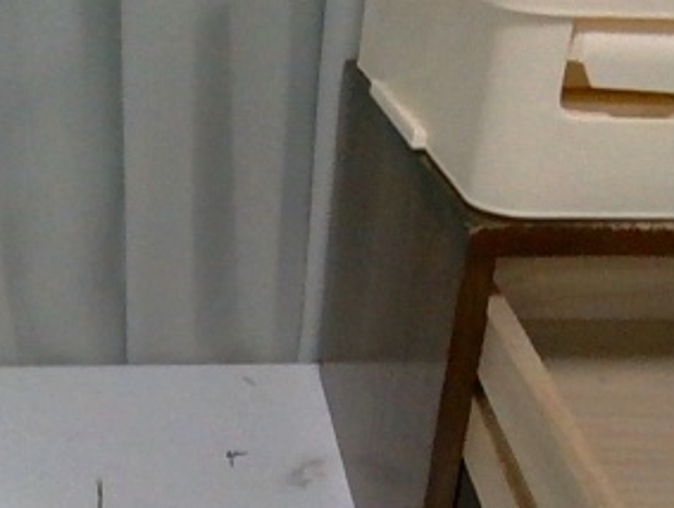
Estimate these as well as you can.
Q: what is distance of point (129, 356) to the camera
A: The camera is 25.8 inches from point (129, 356).
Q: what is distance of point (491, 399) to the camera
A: The camera is 13.5 inches from point (491, 399).
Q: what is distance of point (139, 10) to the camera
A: The camera is 21.9 inches from point (139, 10).
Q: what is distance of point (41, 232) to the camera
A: The camera is 24.0 inches from point (41, 232).
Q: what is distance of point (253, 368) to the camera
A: The camera is 26.5 inches from point (253, 368).
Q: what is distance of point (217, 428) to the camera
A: The camera is 23.5 inches from point (217, 428).
